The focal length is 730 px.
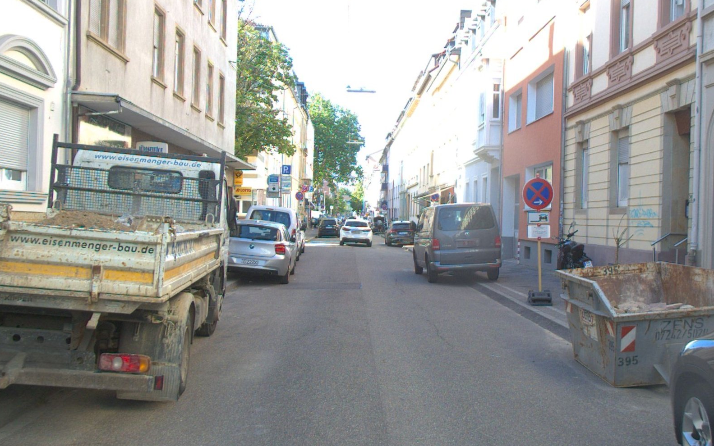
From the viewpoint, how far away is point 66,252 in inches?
187

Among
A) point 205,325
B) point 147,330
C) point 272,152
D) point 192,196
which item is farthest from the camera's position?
point 272,152

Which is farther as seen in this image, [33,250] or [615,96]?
[615,96]

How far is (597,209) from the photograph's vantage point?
17.9m

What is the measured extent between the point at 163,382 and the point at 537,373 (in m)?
4.12

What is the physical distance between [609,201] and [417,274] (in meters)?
6.21

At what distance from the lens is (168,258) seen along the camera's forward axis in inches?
190

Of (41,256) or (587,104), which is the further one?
(587,104)

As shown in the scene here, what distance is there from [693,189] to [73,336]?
11219 mm

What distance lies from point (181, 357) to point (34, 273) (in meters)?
1.56

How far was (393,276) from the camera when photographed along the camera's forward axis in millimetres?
20472

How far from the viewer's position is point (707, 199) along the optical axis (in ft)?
40.3

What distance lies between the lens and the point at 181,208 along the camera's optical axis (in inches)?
364

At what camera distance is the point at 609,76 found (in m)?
17.1

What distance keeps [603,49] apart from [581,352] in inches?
436

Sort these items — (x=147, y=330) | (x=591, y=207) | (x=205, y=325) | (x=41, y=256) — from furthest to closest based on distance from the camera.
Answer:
(x=591, y=207) → (x=205, y=325) → (x=147, y=330) → (x=41, y=256)

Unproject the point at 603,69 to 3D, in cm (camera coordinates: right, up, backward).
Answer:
(600, 356, -1748)

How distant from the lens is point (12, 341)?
5.13 m

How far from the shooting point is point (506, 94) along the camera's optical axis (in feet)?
92.5

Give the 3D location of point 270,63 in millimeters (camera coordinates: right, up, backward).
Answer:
(-5145, 9083, -43520)

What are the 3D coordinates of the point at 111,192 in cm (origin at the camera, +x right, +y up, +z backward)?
(-304, 37, -914)

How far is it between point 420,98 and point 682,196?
5024 cm

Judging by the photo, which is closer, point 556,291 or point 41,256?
point 41,256
